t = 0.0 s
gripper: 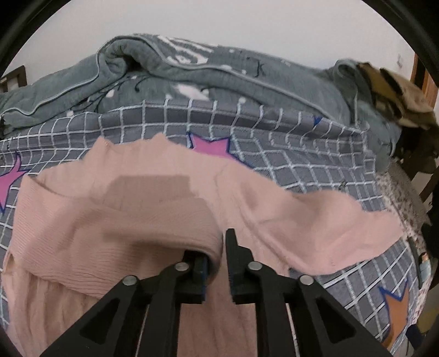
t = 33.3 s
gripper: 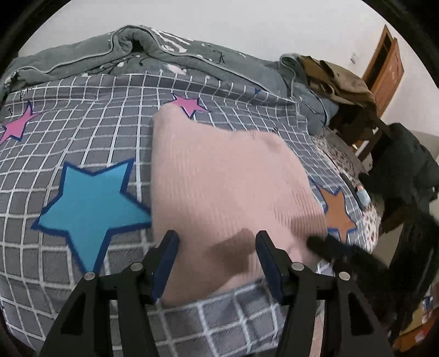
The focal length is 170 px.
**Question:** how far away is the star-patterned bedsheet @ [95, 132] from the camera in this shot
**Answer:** 9 in

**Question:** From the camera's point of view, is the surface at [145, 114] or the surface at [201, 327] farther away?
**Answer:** The surface at [145, 114]

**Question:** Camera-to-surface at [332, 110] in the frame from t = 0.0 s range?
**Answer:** 12 in

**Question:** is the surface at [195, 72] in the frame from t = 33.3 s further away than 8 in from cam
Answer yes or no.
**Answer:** Yes

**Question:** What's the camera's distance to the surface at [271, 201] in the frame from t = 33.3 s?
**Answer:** 7 in

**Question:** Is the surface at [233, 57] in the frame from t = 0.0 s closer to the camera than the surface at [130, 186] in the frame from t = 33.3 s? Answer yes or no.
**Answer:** No

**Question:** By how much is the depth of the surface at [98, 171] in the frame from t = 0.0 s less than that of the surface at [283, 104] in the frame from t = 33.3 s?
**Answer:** 13 in

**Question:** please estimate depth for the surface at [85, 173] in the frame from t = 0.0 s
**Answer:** 8 in

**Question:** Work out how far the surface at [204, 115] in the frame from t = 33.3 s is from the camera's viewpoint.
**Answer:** 15 in

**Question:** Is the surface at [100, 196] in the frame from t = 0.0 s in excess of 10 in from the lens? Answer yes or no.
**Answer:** No

